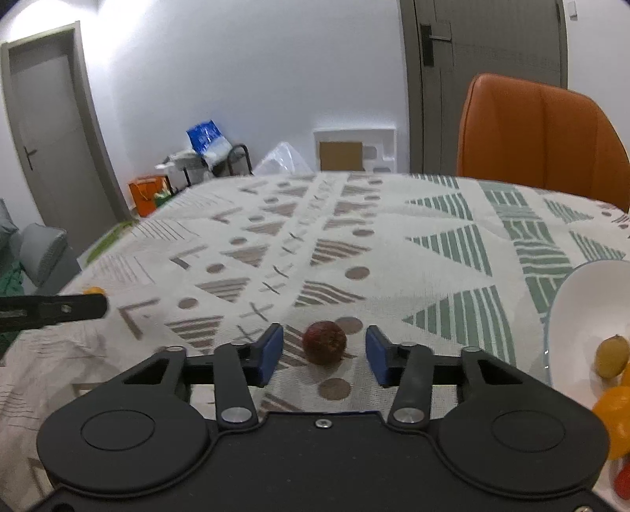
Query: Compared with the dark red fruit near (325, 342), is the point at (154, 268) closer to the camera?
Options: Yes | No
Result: No
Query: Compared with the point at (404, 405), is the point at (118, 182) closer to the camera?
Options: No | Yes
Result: No
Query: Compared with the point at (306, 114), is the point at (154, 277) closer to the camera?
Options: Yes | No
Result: Yes
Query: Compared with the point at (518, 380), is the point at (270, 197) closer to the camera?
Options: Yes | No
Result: No
